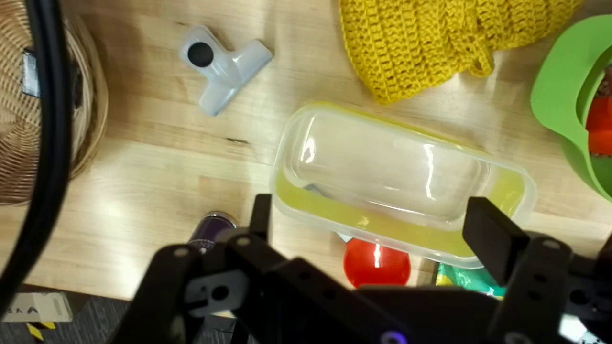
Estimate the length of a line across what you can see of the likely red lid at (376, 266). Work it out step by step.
Real span: about 7.4 cm
Edge pixels: (343, 261), (411, 272)
Span in the image = sqrt((411 - 343)^2 + (272 - 261)^2) = 69 px
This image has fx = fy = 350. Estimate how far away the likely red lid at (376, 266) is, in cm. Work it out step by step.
Depth = focal length * real span / span in the image = 350 * 7.4 / 69 = 37.5 cm
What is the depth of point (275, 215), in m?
0.414
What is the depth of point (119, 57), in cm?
34.7
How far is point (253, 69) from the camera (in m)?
0.331
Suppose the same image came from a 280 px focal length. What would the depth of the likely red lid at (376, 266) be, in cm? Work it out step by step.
Depth = focal length * real span / span in the image = 280 * 7.4 / 69 = 30.0 cm
